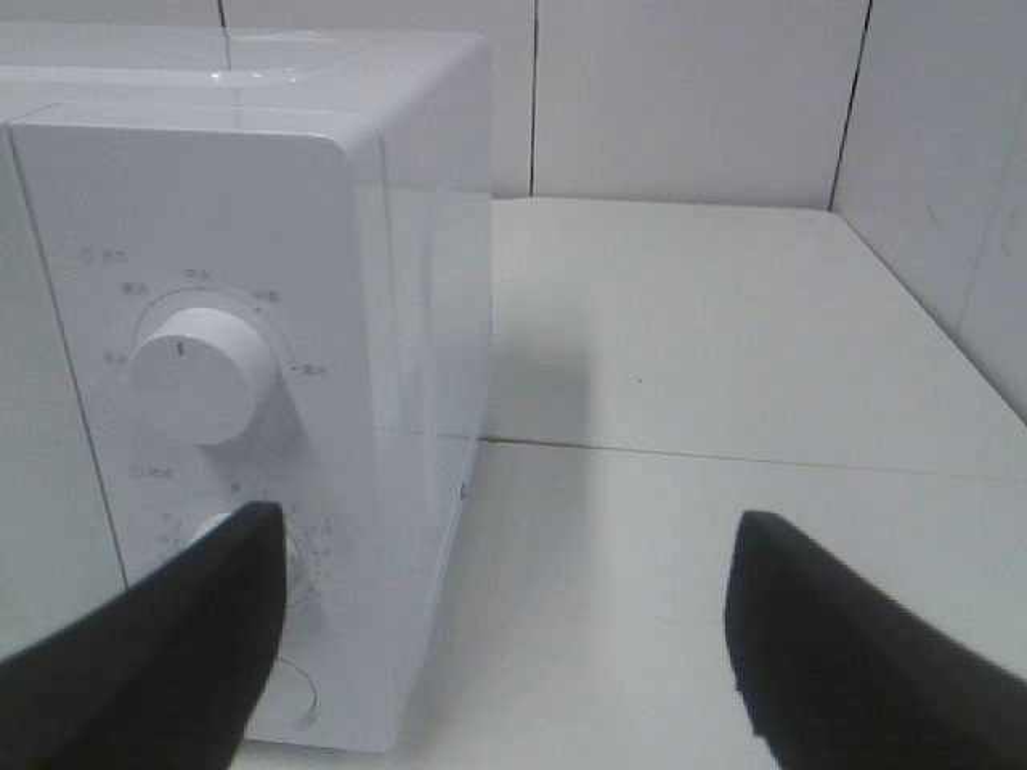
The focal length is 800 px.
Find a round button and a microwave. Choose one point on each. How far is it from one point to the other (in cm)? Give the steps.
Round button: pixel (201, 372), depth ~ 22.5 cm
Microwave: pixel (244, 215), depth ~ 21.8 cm
Gap in the image plane ~ 4.5 cm
Depth gap = 22.5 - 21.8 = 0.7 cm
Total distance = sqrt(gap in the image plane**2 + depth gap**2) = sqrt(4.5**2 + 0.7**2) = 4.6 cm
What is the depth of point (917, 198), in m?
0.737
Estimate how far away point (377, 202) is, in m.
0.242
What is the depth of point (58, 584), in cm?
28.6
